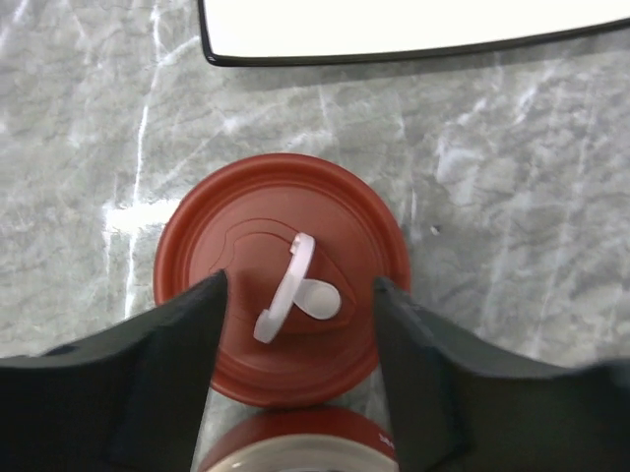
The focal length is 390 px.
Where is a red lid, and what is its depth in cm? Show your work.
Pixel: (237, 221)
Opposite edges: (216, 172), (356, 382)
Size in pixels = √((356 − 216)² + (382 − 172)²) = 252 px
Actual size ≈ 11.1 cm
Depth = focal length × actual size / size in pixels = 390 × 11.1 / 252 = 17.2 cm
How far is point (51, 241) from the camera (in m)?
0.184
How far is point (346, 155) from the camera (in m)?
0.187
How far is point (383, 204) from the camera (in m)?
0.170
